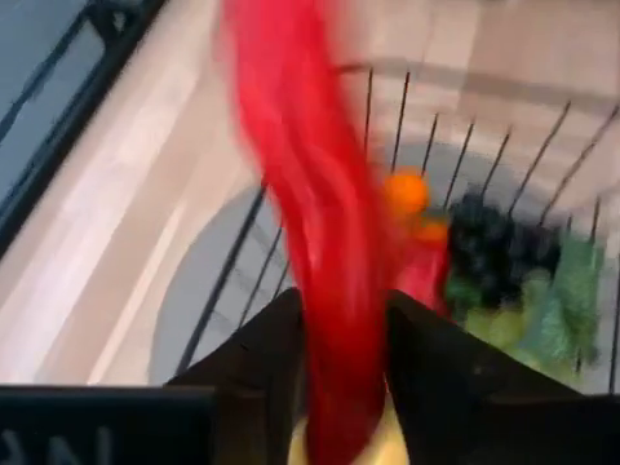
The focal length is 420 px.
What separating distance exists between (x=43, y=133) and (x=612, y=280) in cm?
60.1

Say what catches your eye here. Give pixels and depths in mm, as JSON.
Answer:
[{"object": "long red pepper", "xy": [315, 246], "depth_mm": 97}]

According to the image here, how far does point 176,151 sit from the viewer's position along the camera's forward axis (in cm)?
46.2

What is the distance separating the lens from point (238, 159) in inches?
17.66

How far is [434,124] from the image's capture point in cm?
43.4

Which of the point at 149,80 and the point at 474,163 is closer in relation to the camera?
the point at 474,163

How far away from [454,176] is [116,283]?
339mm

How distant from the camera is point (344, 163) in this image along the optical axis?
0.101 m

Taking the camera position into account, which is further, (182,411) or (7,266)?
(7,266)

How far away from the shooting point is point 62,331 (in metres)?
0.374

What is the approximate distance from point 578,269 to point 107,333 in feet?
1.211

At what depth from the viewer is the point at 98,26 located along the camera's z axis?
0.548 meters

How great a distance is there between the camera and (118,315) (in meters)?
0.376

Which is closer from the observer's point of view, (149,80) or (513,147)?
(513,147)

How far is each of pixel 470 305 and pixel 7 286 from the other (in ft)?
1.383

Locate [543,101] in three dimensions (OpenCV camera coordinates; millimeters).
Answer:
(246, -138, 441)

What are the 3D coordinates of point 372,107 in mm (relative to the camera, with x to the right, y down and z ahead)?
(69, -138, 463)

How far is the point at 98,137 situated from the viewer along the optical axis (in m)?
0.484
